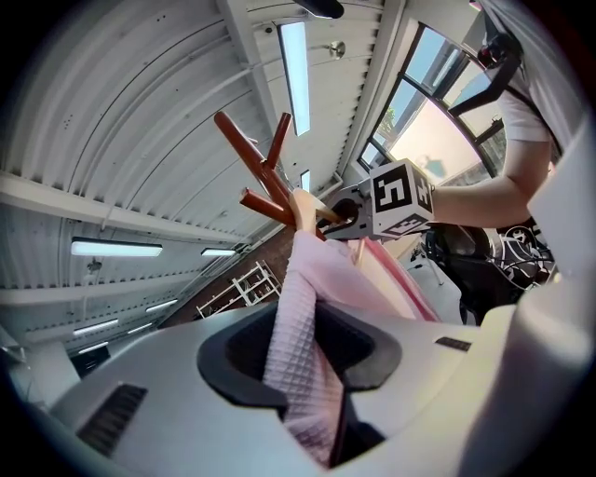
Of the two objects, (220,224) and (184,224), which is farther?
(220,224)

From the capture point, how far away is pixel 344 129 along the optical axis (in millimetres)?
2514

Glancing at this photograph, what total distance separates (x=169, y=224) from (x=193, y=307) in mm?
4062

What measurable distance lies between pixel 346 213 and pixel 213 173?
1989 mm

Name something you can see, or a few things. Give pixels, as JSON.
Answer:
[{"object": "waffle-knit cloth", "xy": [296, 345]}]

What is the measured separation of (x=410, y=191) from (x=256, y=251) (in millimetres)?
4633

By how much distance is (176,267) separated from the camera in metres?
2.787

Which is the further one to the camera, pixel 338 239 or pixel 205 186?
pixel 205 186

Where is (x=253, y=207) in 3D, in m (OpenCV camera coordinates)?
(-0.043, -0.029, 0.133)

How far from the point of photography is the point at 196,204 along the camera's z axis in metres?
1.840

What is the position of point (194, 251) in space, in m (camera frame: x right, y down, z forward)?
(-2.396, 0.339, 2.827)

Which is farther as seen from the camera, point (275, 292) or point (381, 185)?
point (275, 292)

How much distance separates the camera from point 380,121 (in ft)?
7.337

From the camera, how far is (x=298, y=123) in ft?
4.276

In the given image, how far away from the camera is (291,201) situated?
0.615 ft

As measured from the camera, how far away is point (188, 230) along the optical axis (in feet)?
6.400

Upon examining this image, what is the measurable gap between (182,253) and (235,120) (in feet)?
9.158

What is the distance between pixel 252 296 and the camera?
4.091m
